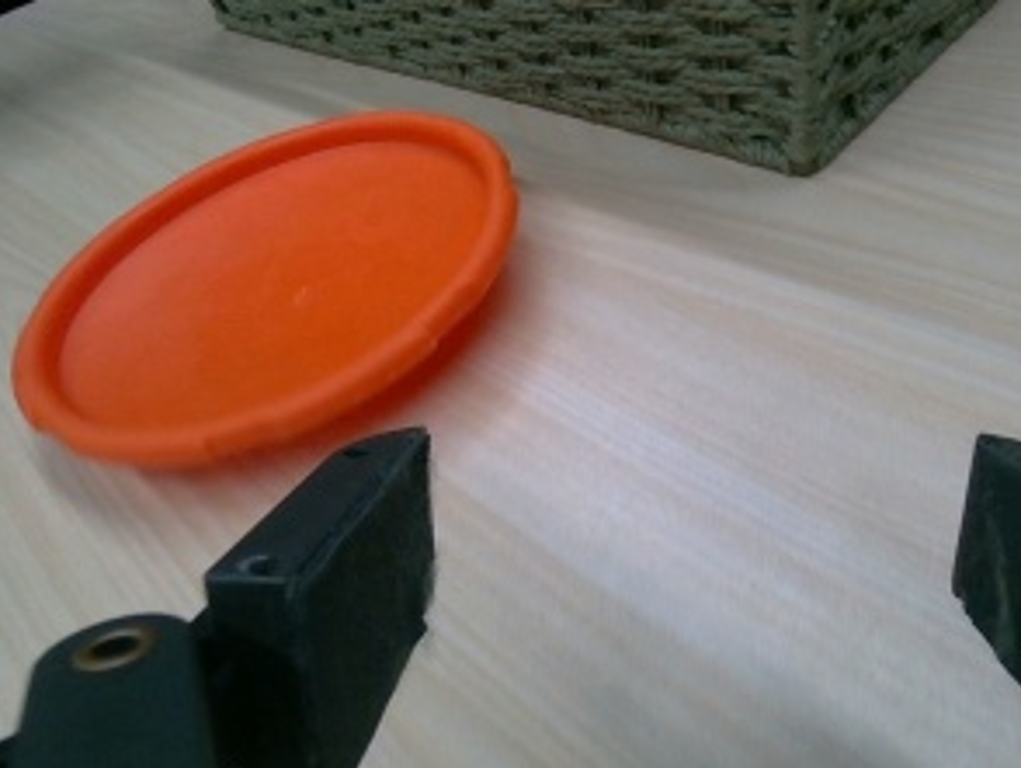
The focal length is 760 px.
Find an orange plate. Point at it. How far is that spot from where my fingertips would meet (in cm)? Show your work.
Where the fingertips would meet: pixel (680, 461), depth ≈ 11.2 cm
Orange plate: pixel (276, 286), depth ≈ 23.8 cm
Ahead = object depth − fingertip depth = 23.8 − 11.2 = 12.6 cm
Right of the fingertips ≈ -11.8 cm
Down from the fingertips ≈ -4.8 cm
Distance = √(ahead² + right² + down²) = √(12.6² + (-11.8)² + (-4.8)²) = 17.9 cm
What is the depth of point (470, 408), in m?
0.195
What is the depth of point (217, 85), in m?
0.375
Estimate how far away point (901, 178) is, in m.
0.225
